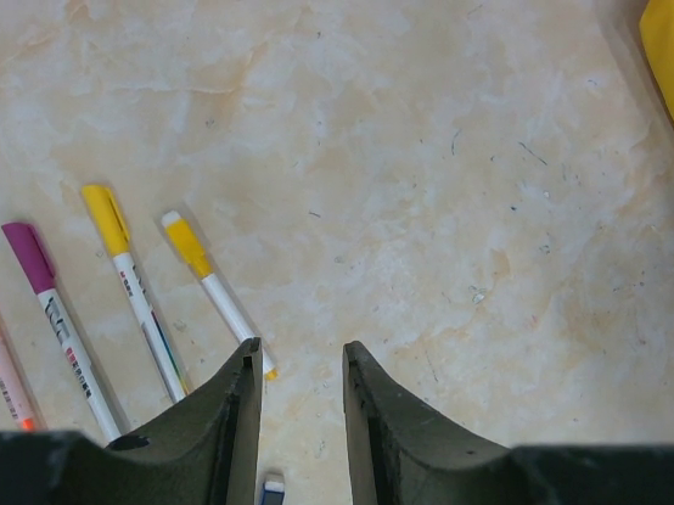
If the image is read out row by row starting from the top, is the orange pen at (7, 377) reached after the yellow cap at (99, 197)? Answer in JSON.
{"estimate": "yes"}

Using the usual image convention with the origin at the top-left corner, which has a smaller row index: the purple-capped pen at (26, 243) or the orange pen at (7, 377)? Answer in JSON.
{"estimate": "the purple-capped pen"}

